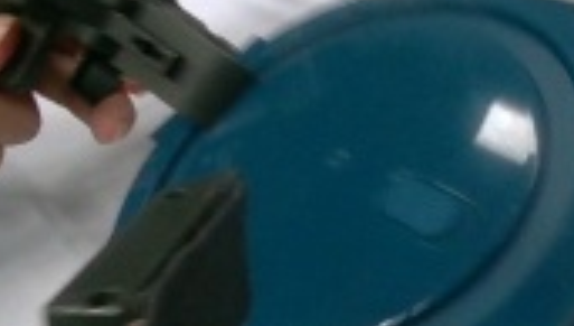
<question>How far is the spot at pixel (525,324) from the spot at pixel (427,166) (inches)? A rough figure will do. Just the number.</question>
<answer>2</answer>
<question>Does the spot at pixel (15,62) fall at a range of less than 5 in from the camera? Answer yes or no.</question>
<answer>no</answer>
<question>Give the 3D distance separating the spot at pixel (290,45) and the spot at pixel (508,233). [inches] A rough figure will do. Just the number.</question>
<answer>5</answer>
